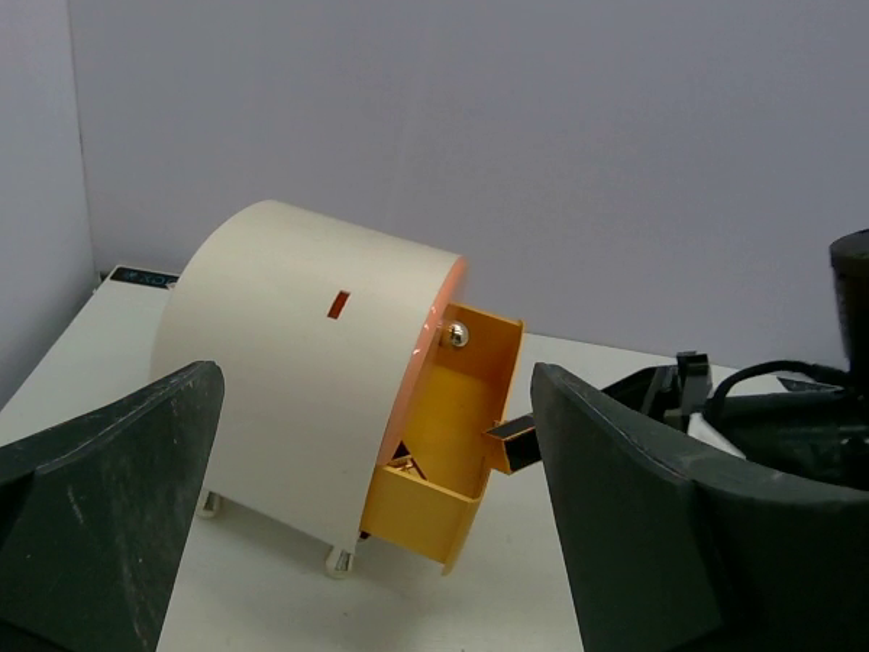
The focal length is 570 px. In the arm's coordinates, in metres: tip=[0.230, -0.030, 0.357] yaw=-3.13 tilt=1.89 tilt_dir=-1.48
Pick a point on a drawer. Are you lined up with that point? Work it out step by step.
Drawer: pixel (442, 494)
Where the gripper would land if it went straight down: below the image
Offset right in the image ~ 0.072 m
Offset up in the image ~ 0.117 m
Image right, in the arm's axes = (cos(yaw), sin(yaw)) = (cos(-3.13), sin(-3.13)) = (-1.000, -0.012)
Image up, in the arm's axes = (-sin(yaw), cos(yaw)) = (0.012, -1.000)
Move = offset right * image right + offset up * image up = 0.072 * (-1.000, -0.012) + 0.117 * (0.012, -1.000) = (-0.071, -0.118) m
New position = tip + move = (0.230, -0.030) + (-0.071, -0.118) = (0.159, -0.148) m
Length of the move = sqrt((-0.071)**2 + (-0.118)**2) = 0.138 m
Lined up (within 0.02 m)? 0.138 >= 0.02, so no
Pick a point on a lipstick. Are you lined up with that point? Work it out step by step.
Lipstick: pixel (511, 445)
Where the gripper would land if it went straight down: below the image
Offset right in the image ~ 0.109 m
Offset up in the image ~ 0.134 m
Image right, in the arm's axes = (cos(yaw), sin(yaw)) = (cos(-3.13), sin(-3.13)) = (-1.000, -0.012)
Image up, in the arm's axes = (-sin(yaw), cos(yaw)) = (0.012, -1.000)
Move = offset right * image right + offset up * image up = 0.109 * (-1.000, -0.012) + 0.134 * (0.012, -1.000) = (-0.107, -0.135) m
New position = tip + move = (0.230, -0.030) + (-0.107, -0.135) = (0.123, -0.165) m
Length of the move = sqrt((-0.107)**2 + (-0.135)**2) = 0.172 m
Lined up (within 0.02 m)? 0.172 >= 0.02, so no
